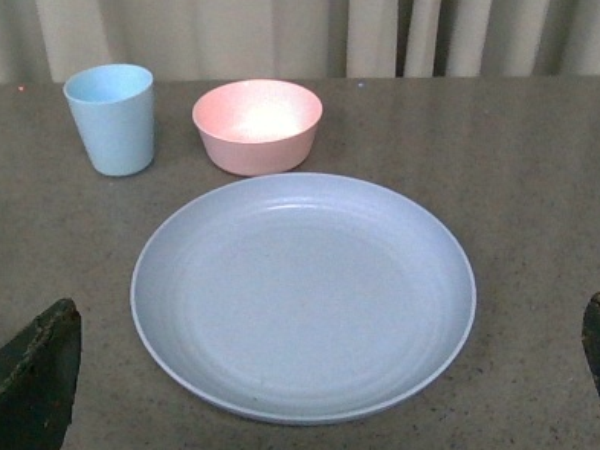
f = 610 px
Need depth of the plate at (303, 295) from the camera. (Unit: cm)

41.9cm

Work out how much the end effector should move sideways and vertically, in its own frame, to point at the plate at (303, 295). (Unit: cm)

right: 0.7cm; down: 21.1cm

